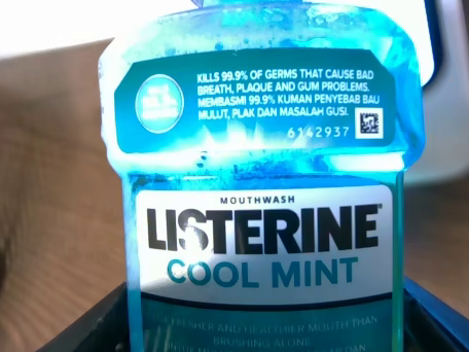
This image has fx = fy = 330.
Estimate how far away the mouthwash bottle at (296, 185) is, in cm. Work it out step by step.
Real size ≈ 5.8 cm
Edge pixels: (123, 185), (402, 185)
Apparent size = 402 − 123 = 279 px
Depth = focal length × real size ÷ apparent size = 330 × 5.8 ÷ 279 = 6.9 cm
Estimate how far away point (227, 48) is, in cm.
6.5
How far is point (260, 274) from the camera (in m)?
0.065
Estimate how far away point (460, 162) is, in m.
0.185
